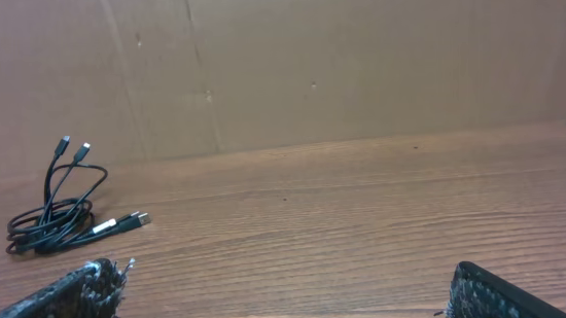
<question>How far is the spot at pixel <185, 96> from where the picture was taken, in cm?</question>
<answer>Roughly 60.6 centimetres</answer>
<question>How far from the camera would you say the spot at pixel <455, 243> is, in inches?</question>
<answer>Roughly 13.7 inches</answer>
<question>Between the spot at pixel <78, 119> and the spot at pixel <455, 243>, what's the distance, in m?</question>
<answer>Roughly 0.662 metres</answer>
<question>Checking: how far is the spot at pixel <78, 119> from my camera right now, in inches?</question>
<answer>Roughly 25.2 inches</answer>
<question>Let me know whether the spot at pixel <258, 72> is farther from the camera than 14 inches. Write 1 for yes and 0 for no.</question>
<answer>1</answer>
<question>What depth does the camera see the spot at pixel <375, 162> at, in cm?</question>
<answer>Roughly 53.1 centimetres</answer>
